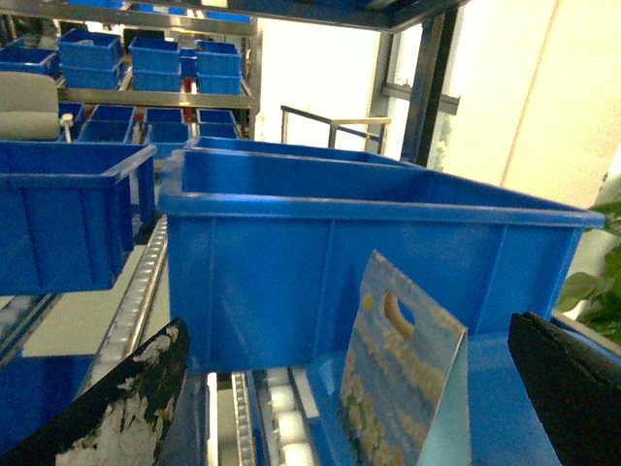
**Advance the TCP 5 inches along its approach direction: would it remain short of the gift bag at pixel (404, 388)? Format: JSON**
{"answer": false}

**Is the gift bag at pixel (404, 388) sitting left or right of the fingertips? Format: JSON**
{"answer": "right"}

